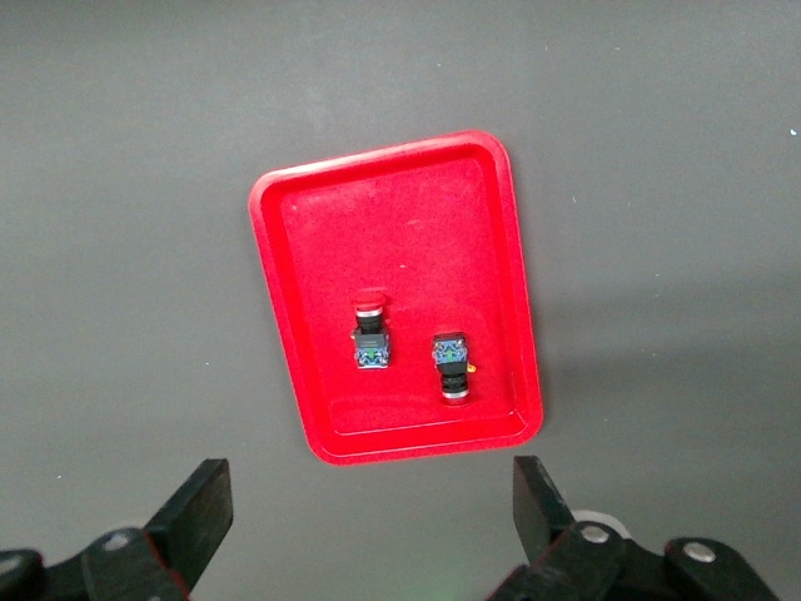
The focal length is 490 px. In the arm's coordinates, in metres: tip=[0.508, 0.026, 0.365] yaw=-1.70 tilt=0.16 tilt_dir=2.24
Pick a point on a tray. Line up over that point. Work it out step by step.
Tray: at (377, 213)
Where the gripper would land: (433, 294)
Gap right in the picture ~ -0.058 m
Gap up in the picture ~ 0.086 m
Picture right, in the arm's axes = (cos(yaw), sin(yaw)) = (cos(-1.70), sin(-1.70)) = (-0.129, -0.992)
Picture up, in the arm's axes = (-sin(yaw), cos(yaw)) = (0.992, -0.129)
Move = gap right * picture right + gap up * picture up = -0.058 * (-0.129, -0.992) + 0.086 * (0.992, -0.129) = (0.093, 0.046) m
Goal = tip + move = (0.508, 0.026) + (0.093, 0.046) = (0.601, 0.072) m
Length of the move = sqrt(0.093**2 + 0.046**2) = 0.104 m
Lined up before moving (within 0.02 m)? 0.104 >= 0.02, so no
